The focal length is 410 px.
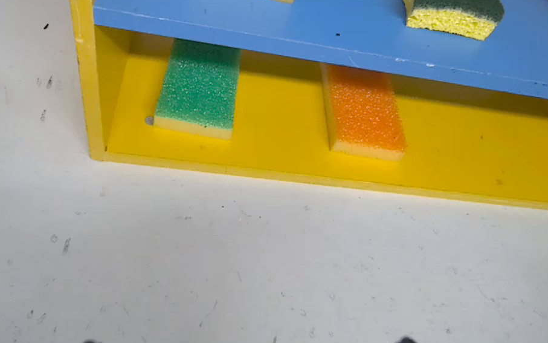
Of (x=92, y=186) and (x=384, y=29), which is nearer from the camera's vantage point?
(x=384, y=29)

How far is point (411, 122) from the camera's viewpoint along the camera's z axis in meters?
0.432

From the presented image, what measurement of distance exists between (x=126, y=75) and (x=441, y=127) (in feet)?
1.058

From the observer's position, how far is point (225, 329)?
0.289 m

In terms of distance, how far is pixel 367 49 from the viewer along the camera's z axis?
0.256 metres

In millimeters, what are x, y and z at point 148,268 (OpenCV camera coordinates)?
(-91, 63, 295)

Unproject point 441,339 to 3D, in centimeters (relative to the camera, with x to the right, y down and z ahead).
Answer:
(12.3, 11.5, 33.1)

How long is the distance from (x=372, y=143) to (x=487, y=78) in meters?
0.118

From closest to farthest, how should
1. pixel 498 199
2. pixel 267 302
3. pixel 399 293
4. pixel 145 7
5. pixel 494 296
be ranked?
pixel 145 7
pixel 267 302
pixel 399 293
pixel 494 296
pixel 498 199

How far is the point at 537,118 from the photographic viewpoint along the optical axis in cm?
49.0

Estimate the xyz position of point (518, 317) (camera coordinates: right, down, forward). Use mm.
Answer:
(195, 107, 359)

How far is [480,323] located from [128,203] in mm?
289

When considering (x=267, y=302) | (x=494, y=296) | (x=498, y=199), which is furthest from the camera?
(x=498, y=199)

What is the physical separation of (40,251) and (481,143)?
16.48 inches

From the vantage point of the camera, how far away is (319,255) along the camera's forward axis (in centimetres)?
33.8

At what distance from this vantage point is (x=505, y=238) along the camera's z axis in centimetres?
40.0

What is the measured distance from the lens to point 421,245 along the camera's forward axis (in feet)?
1.215

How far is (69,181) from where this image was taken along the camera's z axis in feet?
1.023

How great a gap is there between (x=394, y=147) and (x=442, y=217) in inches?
2.95

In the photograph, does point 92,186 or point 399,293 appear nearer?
point 92,186

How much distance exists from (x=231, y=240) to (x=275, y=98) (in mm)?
143

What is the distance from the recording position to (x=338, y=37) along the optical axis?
25.5cm

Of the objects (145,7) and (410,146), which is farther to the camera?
(410,146)
